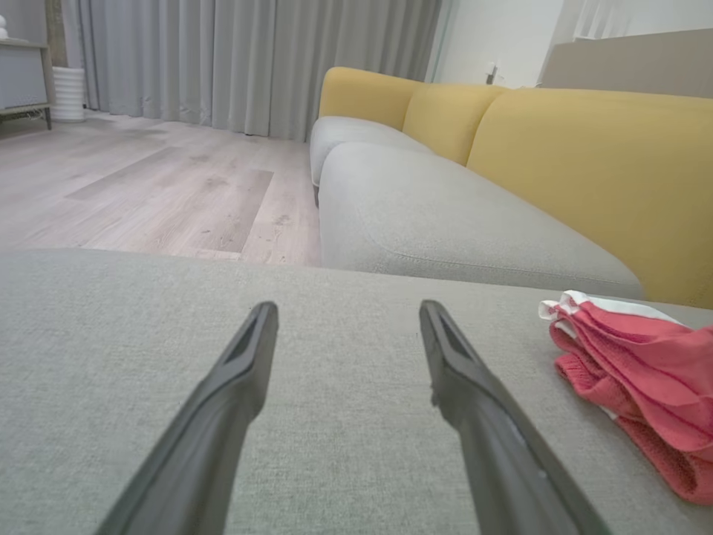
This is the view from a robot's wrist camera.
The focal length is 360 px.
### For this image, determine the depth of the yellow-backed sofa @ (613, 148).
Close to 33.8 inches.

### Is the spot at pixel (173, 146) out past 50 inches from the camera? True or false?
true

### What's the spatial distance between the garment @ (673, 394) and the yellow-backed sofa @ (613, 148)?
About 33.6 inches.

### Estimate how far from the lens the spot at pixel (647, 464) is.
8.2 inches, roughly.

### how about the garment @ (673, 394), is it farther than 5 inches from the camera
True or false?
true

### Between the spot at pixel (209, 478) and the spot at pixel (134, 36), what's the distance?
About 155.4 inches.

